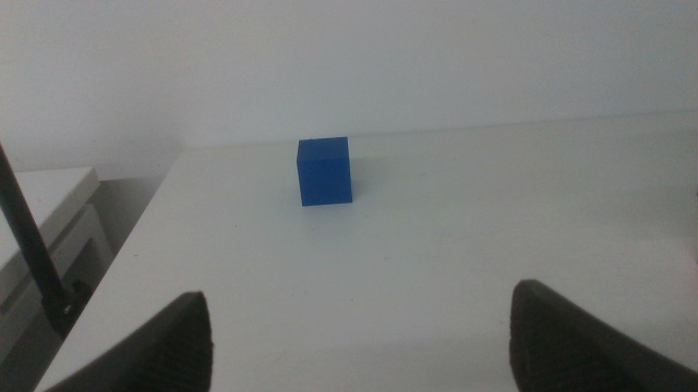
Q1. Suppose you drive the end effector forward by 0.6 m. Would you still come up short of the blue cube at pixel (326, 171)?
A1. No

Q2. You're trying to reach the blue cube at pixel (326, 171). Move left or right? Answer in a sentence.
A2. To line up with the blue cube at pixel (326, 171), the gripper must shift left.

